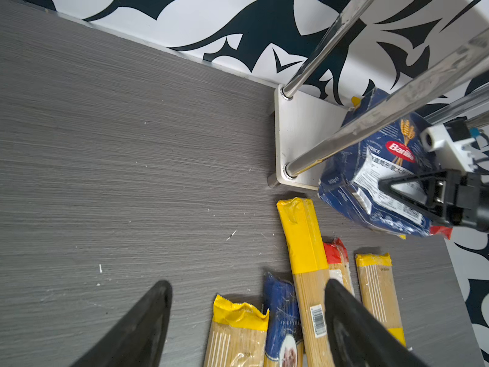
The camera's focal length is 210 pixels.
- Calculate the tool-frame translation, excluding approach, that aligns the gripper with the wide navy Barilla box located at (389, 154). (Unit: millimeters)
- Right 226mm / down 28mm.
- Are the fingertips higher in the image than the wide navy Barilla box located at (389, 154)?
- No.
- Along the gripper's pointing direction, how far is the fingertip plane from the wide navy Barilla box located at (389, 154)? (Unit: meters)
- 0.232m.
